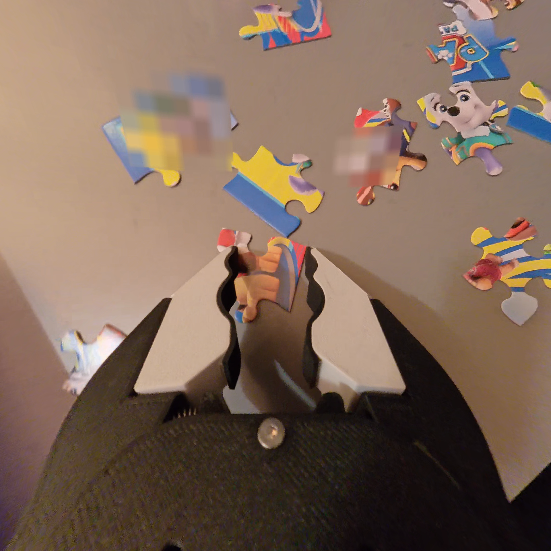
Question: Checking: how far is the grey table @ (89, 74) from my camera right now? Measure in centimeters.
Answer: I'd estimate 19 cm.

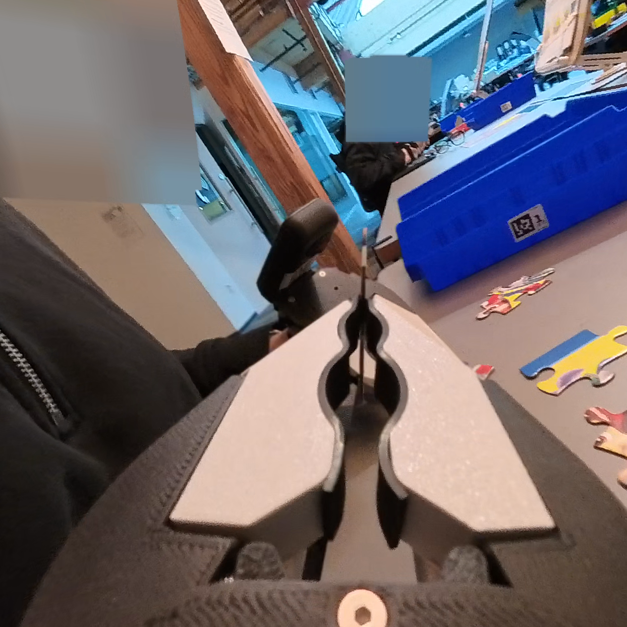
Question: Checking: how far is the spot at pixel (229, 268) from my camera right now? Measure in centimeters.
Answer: I'd estimate 493 cm.

